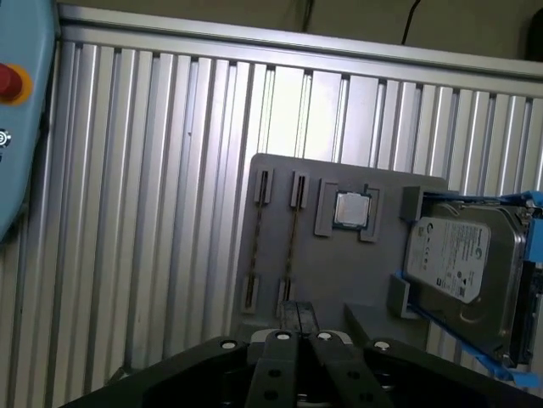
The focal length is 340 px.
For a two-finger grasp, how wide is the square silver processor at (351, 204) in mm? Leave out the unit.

32

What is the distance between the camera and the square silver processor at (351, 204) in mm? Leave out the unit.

334

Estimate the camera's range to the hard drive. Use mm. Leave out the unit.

235

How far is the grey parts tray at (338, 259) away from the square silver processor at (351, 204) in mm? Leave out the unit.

60

